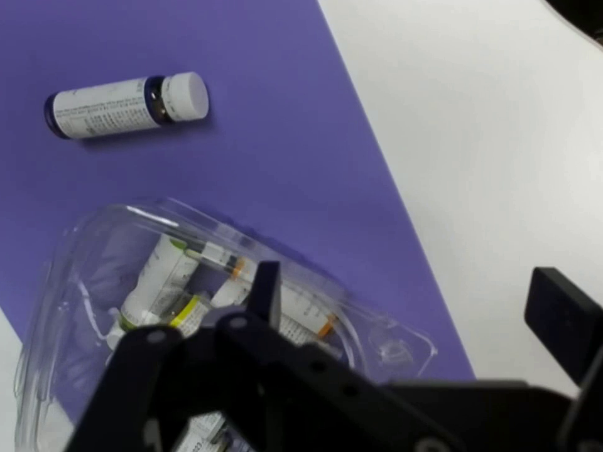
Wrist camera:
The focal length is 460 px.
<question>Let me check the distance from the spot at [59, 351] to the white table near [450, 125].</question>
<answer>The distance is about 22.2 cm.</answer>
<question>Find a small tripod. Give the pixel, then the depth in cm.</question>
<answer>No small tripod in view, so I can't say.</answer>
